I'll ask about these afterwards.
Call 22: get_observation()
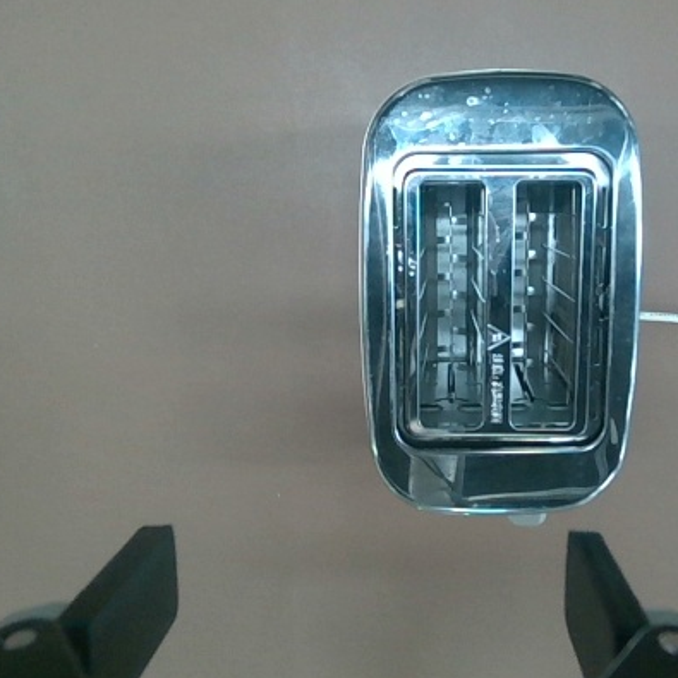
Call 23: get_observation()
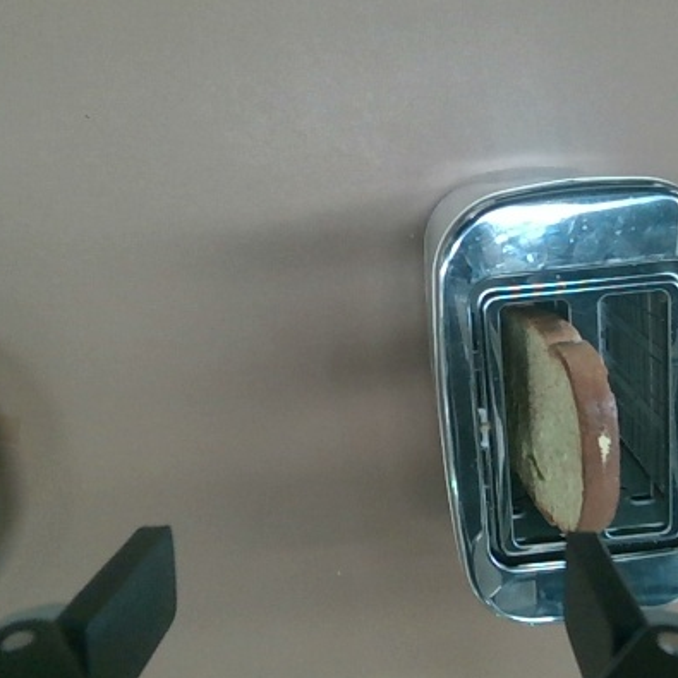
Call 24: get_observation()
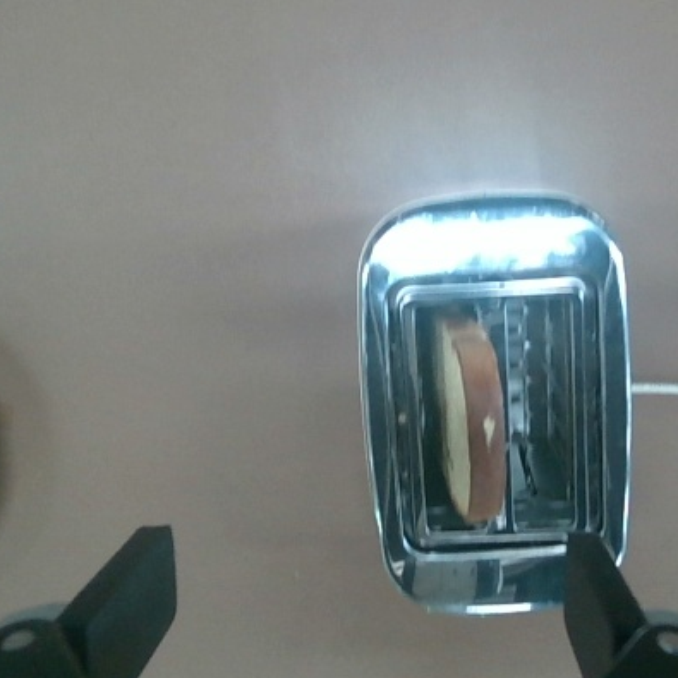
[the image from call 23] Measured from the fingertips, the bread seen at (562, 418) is 17.1cm away.
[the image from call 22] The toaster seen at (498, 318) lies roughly 21.5cm from the fingertips.
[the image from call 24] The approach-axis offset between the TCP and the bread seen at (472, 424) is 16.3cm.
